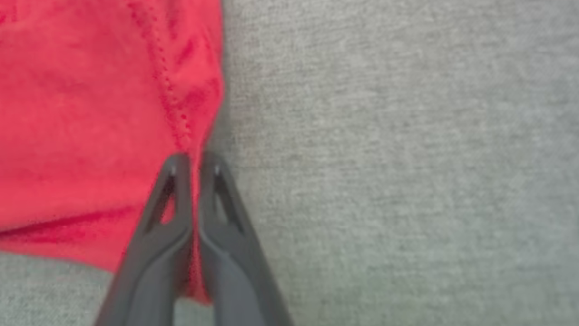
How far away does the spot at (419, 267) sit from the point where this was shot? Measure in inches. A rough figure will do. 4 in
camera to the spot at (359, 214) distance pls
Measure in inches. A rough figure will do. 5 in
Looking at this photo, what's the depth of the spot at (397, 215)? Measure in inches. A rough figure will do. 4 in
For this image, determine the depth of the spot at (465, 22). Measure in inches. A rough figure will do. 5 in
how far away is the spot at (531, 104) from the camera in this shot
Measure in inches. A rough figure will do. 5 in
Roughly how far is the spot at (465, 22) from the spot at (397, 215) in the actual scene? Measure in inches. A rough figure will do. 2 in
